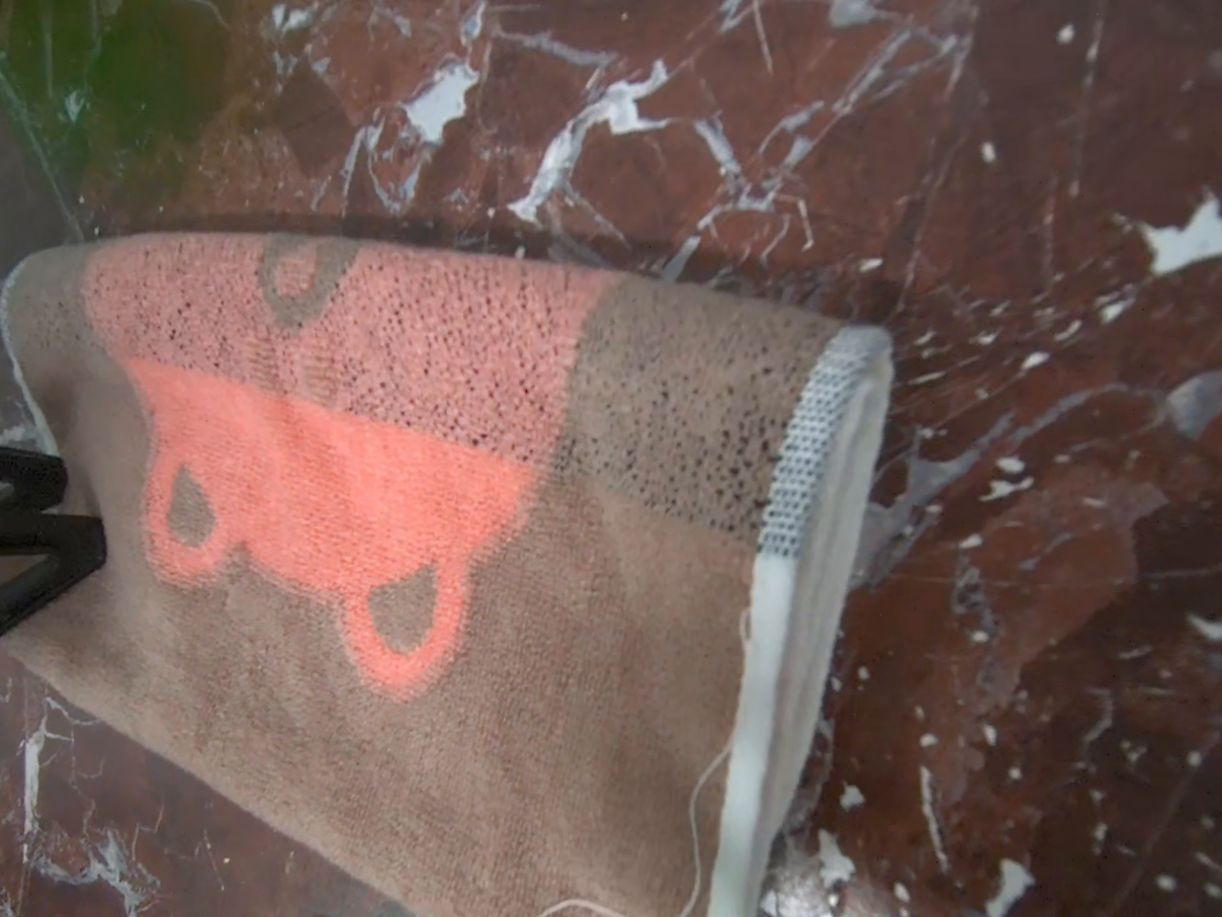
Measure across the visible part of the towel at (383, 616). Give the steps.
True size: about 13.7 cm
Endpoints: (329, 858), (466, 255)
Apparent size = sqrt((466 - 329)^2 + (858 - 255)^2) = 618 px
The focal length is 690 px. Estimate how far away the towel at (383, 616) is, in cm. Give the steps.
Distance = focal length * true size / apparent size = 690 * 13.7 / 618 = 15.3 cm
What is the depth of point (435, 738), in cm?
15.4
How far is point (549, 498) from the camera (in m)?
0.130
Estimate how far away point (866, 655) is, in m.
0.125
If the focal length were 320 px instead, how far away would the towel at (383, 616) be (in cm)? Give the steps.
Distance = focal length * true size / apparent size = 320 * 13.7 / 618 = 7.1 cm
